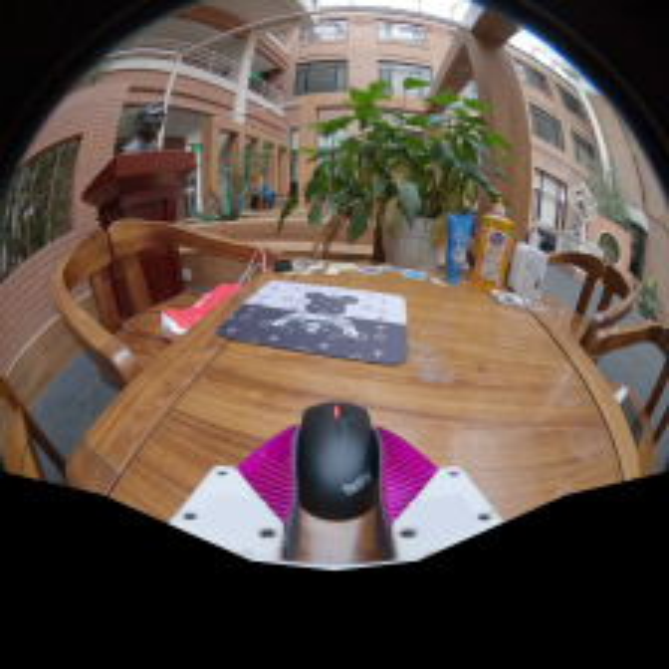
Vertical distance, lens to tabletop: 7.1 inches
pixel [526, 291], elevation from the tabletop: 0.8 inches
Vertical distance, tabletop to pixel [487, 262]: 2.6 inches
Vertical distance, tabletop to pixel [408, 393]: 0.0 inches
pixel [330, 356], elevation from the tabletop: 0.0 inches
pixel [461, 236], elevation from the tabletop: 4.3 inches
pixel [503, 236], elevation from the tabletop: 5.3 inches
